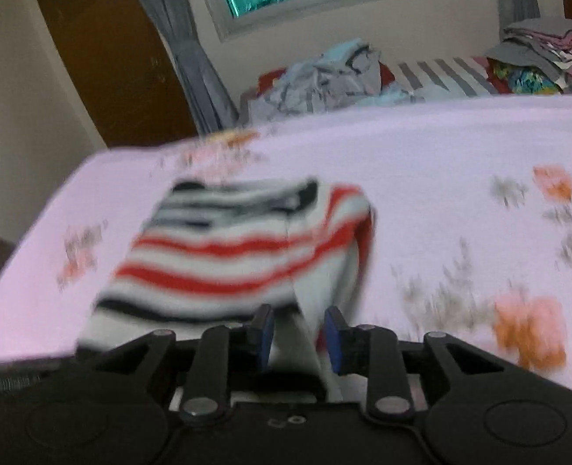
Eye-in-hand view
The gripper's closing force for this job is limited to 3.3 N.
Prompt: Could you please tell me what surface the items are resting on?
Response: A pale, floral-patterned bed sheet

Prompt: I'd like to know the distance between the spot @ <107, 57> and the surface at <309, 392>. Report lengths in meters.
Response: 2.345 m.

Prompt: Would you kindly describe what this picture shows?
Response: A white cloth item with red and dark stripes lies on a pale floral sheet in front of a dark gripper, with more fabrics piled in the background.

Prompt: In terms of distance to the camera, which is greater: the surface at <309, 392> or the spot @ <107, 57>?
Response: The spot @ <107, 57>.

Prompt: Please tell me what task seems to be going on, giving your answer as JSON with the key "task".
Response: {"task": "handling or folding a striped cloth item"}

Prompt: How far away from the viewer does the surface at <154, 382> sit in meters?
Response: 0.065 m.

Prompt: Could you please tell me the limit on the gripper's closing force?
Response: The gripper's closing force is limited to 3.3 N.

